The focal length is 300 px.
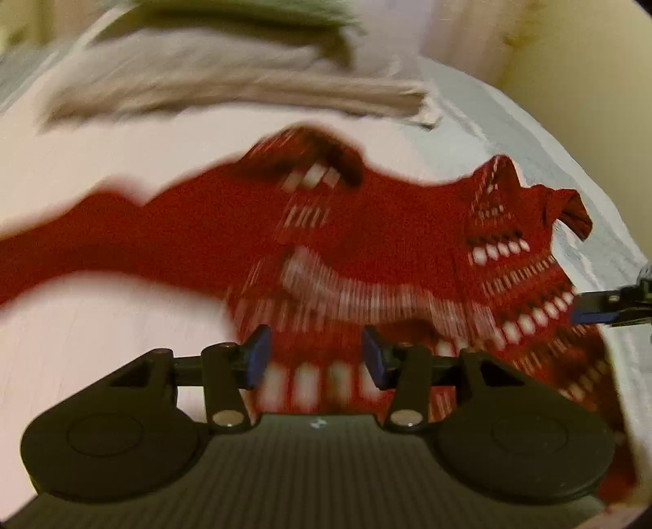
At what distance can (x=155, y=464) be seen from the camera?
43 mm

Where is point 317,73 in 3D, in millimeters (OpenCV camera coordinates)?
(-6, -319, 426)

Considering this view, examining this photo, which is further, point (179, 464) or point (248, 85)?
point (248, 85)

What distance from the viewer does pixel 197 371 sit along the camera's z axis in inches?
3.47

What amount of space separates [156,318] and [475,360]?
227mm

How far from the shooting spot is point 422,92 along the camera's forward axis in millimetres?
481

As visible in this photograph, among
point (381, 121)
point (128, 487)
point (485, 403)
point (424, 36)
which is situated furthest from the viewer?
point (424, 36)

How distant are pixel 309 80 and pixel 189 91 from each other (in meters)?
0.190

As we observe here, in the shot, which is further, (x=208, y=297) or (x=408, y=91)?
(x=408, y=91)

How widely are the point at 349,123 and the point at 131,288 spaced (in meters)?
0.415

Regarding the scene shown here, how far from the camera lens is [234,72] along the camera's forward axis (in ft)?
1.252

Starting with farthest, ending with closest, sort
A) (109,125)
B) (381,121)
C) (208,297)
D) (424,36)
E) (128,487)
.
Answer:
(424,36), (381,121), (109,125), (208,297), (128,487)

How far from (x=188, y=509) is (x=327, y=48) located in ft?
1.856

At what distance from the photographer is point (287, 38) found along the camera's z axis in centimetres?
39.4

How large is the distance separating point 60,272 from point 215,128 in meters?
0.290

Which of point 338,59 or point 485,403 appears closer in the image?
point 485,403

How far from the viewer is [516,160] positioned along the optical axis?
562mm

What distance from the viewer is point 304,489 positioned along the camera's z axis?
0.043 metres

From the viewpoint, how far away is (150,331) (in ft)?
0.693

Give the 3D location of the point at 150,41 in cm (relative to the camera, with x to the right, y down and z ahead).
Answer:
(-26.8, -35.5, 31.8)

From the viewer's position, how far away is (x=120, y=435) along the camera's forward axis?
47 mm

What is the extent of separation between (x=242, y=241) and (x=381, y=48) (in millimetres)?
468

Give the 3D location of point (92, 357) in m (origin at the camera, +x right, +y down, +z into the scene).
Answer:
(-0.183, 0.073, 0.184)
